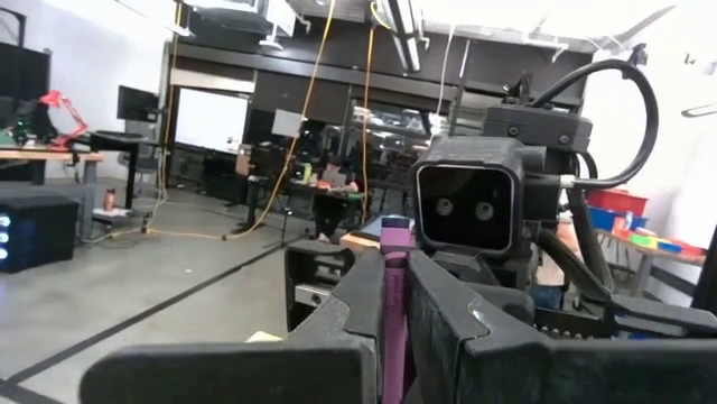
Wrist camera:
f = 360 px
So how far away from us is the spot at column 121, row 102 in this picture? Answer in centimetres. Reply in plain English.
The range from the camera to the spot at column 121, row 102 is 318.7 cm.
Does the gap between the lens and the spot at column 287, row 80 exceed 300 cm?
Yes.
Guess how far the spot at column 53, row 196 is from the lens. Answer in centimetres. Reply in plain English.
The distance between the lens and the spot at column 53, row 196 is 266.3 cm.
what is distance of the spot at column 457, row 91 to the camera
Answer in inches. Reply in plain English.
The spot at column 457, row 91 appears at a camera distance of 191.5 in.
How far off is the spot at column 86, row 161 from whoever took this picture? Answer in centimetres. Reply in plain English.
The spot at column 86, row 161 is at a depth of 303.8 cm.
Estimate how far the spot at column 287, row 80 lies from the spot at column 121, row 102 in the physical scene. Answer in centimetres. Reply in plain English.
Measured point to point, the spot at column 121, row 102 and the spot at column 287, row 80 are 217.9 cm apart.
